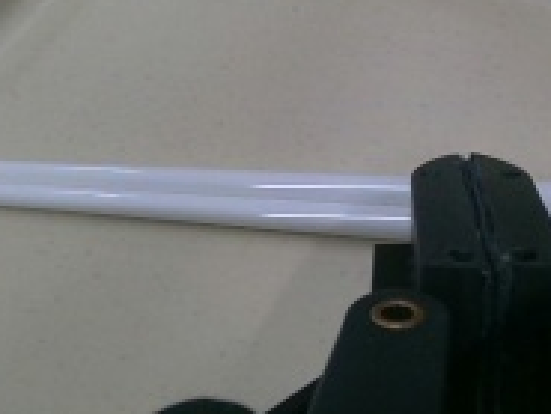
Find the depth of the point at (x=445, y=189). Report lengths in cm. 8.6 cm
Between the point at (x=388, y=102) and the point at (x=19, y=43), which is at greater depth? the point at (x=19, y=43)
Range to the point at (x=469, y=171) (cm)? 8.9 cm
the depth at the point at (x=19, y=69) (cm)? 15.0 cm
